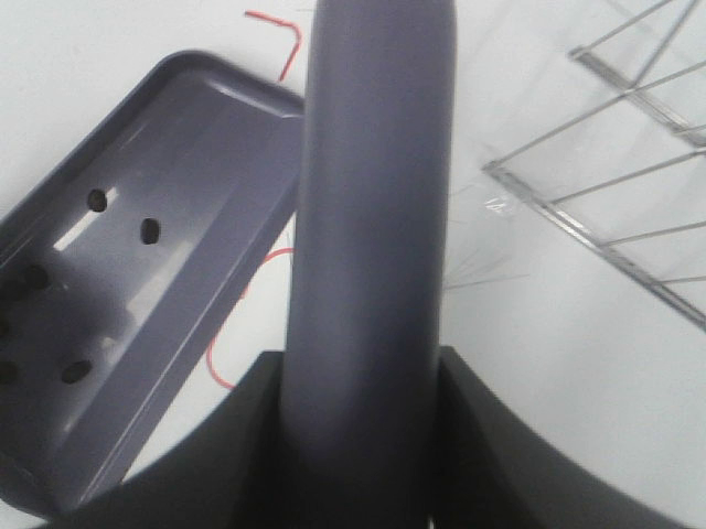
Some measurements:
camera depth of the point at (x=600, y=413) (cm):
30.7
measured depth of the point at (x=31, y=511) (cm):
25.5
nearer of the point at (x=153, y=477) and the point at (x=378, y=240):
point at (x=153, y=477)
